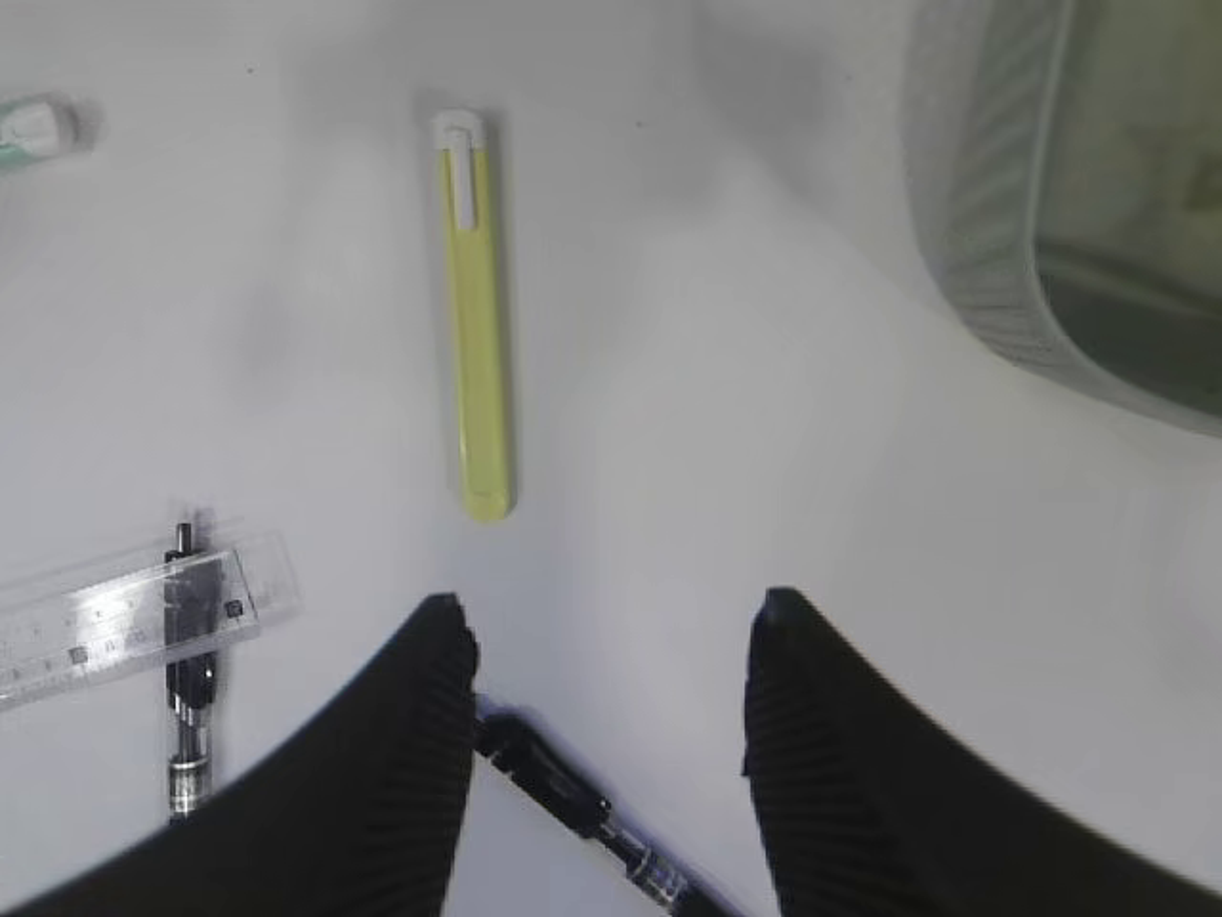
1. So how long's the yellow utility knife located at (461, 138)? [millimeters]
127 millimeters.
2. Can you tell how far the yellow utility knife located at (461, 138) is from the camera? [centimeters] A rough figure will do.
29 centimeters.
